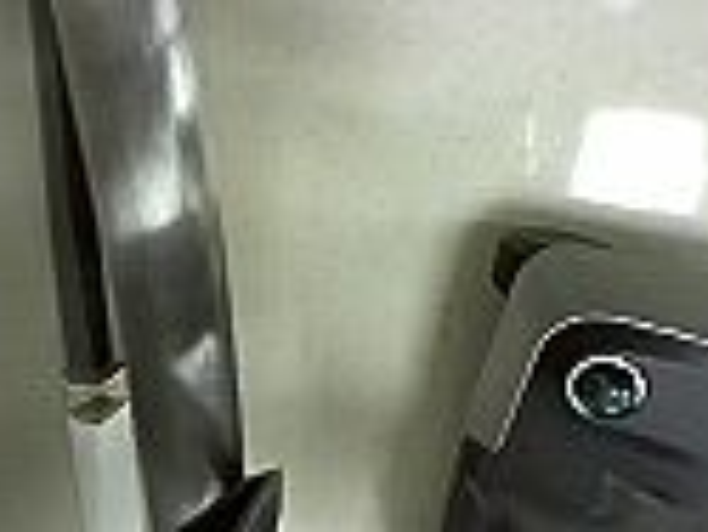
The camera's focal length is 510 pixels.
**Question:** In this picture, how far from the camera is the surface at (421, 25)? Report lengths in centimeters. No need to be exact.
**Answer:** Approx. 61 centimeters.

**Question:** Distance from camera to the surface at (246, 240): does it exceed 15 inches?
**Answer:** Yes.

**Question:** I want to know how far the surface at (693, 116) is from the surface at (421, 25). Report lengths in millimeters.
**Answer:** Approx. 326 millimeters.

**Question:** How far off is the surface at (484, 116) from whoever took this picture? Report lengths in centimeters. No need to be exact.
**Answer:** Approx. 62 centimeters.

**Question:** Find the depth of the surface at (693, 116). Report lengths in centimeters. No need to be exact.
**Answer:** Approx. 57 centimeters.

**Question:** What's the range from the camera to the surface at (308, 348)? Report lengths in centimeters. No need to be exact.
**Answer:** Approx. 79 centimeters.

